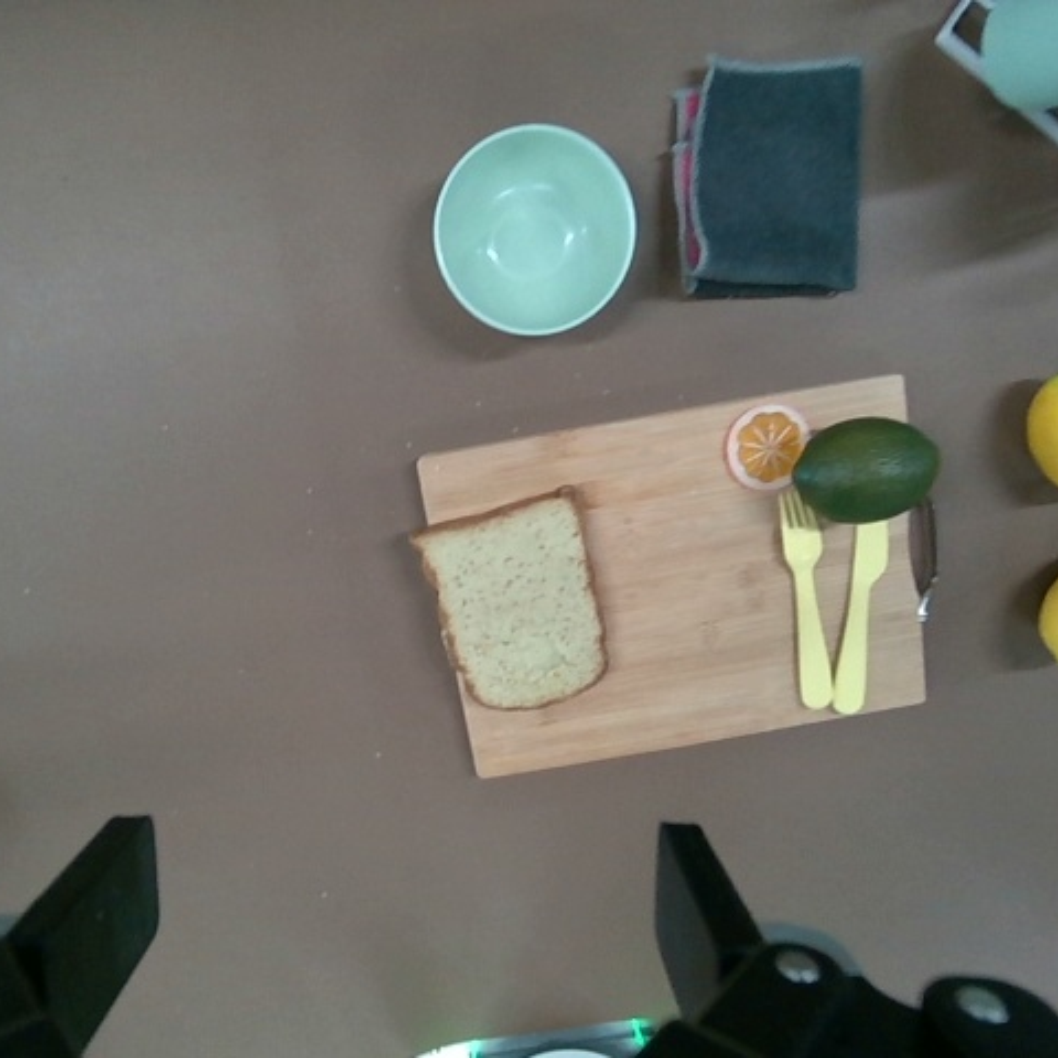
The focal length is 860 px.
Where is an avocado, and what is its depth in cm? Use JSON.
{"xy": [869, 468], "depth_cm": 51.7}
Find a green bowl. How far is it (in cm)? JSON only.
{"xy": [536, 214], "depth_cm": 54.2}
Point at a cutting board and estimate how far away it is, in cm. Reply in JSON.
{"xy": [682, 541], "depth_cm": 58.6}
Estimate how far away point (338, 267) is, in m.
0.56
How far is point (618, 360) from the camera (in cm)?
57.5
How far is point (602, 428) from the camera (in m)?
0.57
